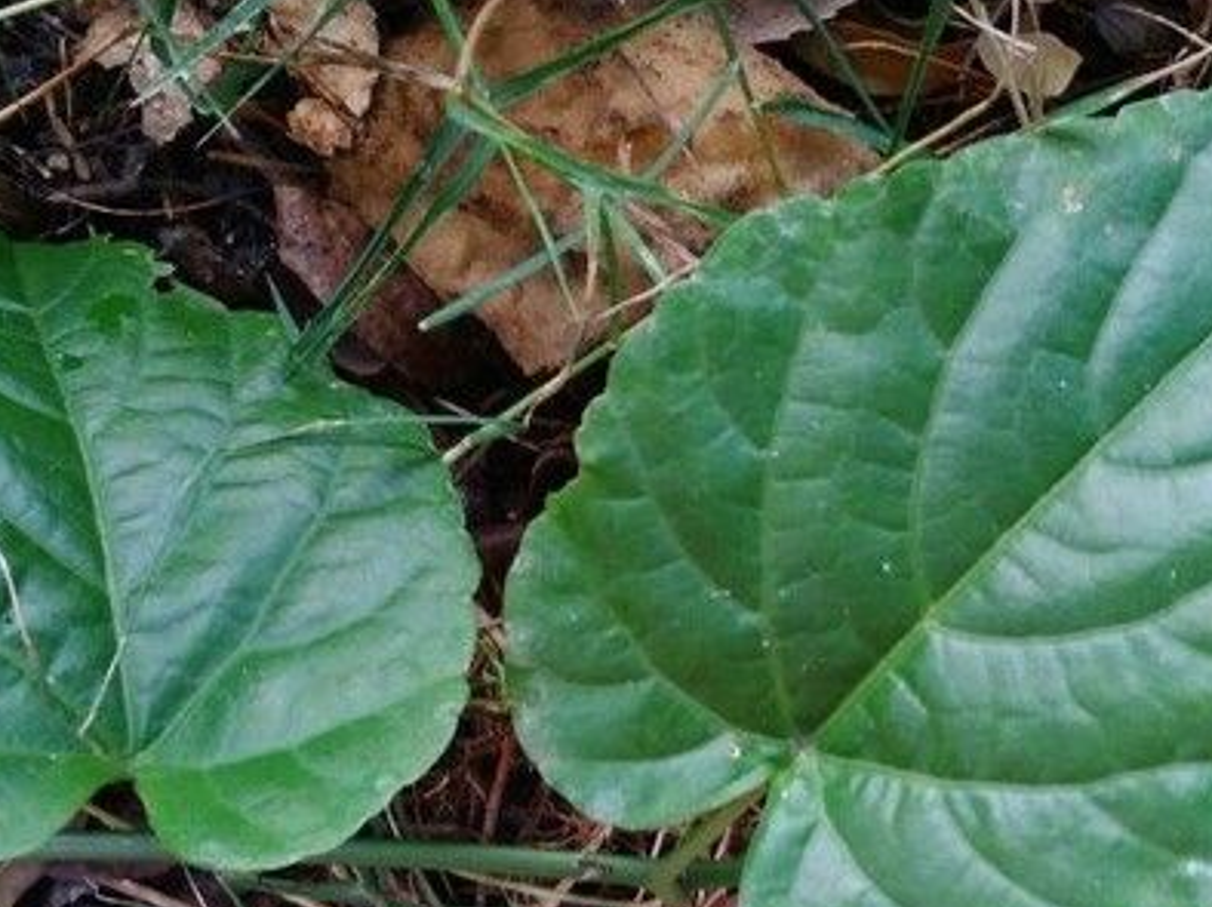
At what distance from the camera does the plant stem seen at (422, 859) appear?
The camera is separated from the plant stem seen at (422, 859) by 30.0 centimeters.
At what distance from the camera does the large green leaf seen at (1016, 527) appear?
The camera is separated from the large green leaf seen at (1016, 527) by 27.3 centimeters.
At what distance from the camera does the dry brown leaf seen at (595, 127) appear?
The camera is separated from the dry brown leaf seen at (595, 127) by 31.9 centimeters.
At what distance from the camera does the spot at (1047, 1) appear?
The camera is separated from the spot at (1047, 1) by 31.9 centimeters.
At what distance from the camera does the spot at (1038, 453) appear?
The camera is separated from the spot at (1038, 453) by 27.2 centimeters.
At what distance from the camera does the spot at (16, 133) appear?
The camera is separated from the spot at (16, 133) by 32.0 centimeters.
